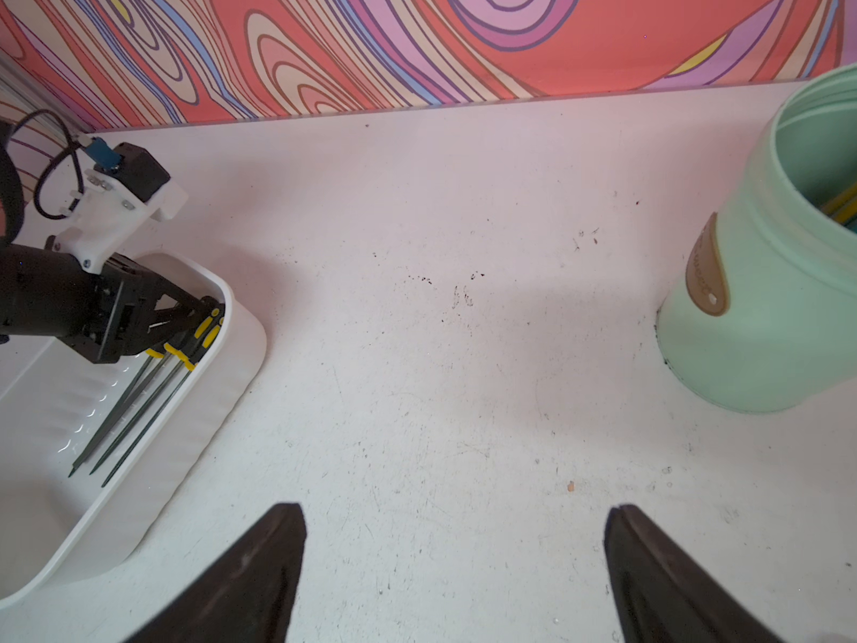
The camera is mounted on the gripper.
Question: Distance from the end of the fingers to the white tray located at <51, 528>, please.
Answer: 420 millimeters

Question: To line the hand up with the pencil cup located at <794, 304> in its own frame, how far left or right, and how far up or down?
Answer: 142 millimeters right, 24 millimeters up

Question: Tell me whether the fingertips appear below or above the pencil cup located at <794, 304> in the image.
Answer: below

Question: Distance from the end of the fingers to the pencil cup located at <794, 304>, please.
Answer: 165 millimeters

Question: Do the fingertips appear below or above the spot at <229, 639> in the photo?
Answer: above

